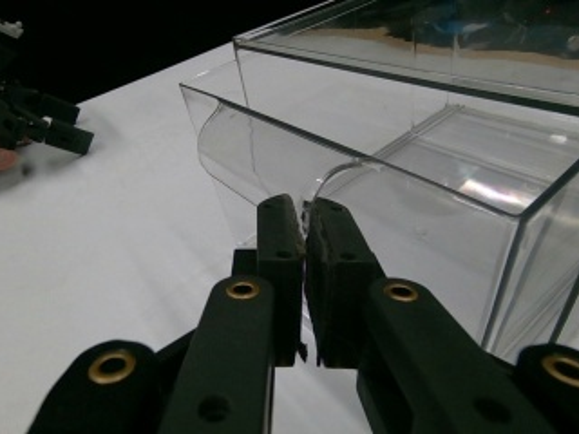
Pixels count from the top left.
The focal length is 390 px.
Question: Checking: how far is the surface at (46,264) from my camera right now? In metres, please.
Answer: about 0.256 metres

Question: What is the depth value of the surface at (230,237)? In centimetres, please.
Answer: about 24.7 centimetres

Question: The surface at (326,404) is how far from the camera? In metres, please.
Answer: about 0.160 metres

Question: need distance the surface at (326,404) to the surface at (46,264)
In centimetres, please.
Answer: about 20.8 centimetres

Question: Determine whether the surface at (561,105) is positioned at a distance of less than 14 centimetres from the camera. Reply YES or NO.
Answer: YES

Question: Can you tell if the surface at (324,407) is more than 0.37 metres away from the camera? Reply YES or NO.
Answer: NO

